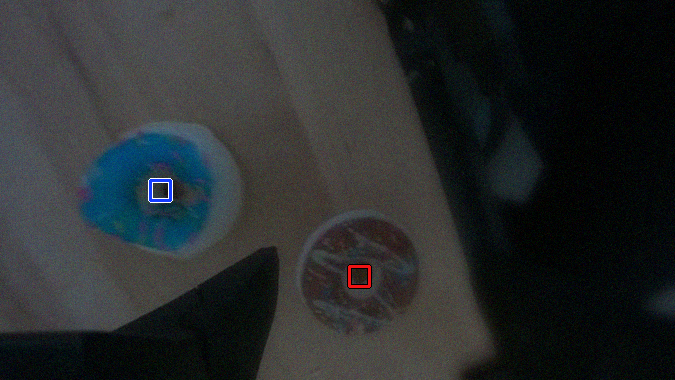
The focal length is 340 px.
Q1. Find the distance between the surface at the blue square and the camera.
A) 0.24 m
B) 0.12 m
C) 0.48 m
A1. B) 0.12 m

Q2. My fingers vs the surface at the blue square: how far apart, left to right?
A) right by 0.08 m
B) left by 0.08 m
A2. B) left by 0.08 m

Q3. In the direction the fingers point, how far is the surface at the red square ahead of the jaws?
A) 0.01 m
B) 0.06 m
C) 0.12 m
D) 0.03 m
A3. A) 0.01 m

